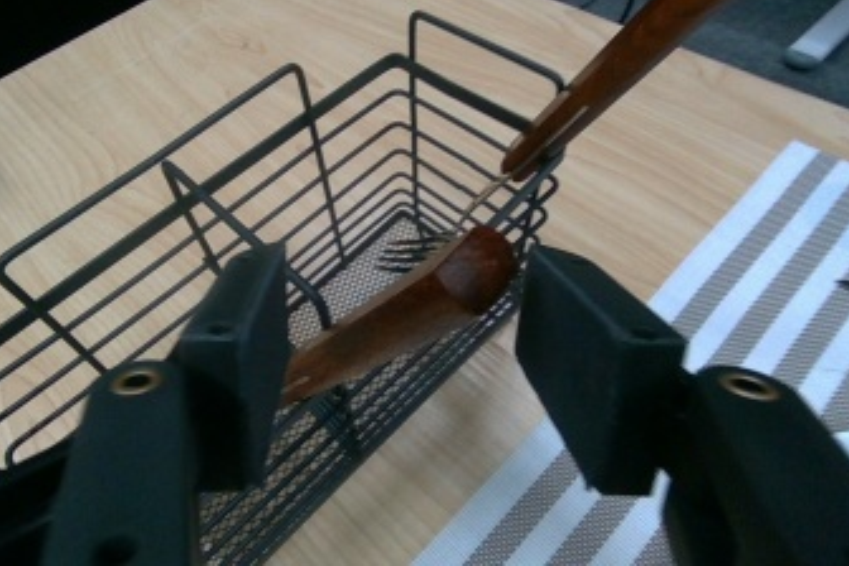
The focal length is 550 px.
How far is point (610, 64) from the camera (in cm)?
13.9
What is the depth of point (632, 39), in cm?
13.2
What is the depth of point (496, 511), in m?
0.23
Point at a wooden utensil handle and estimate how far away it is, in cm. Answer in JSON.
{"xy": [577, 112], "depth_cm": 15.2}
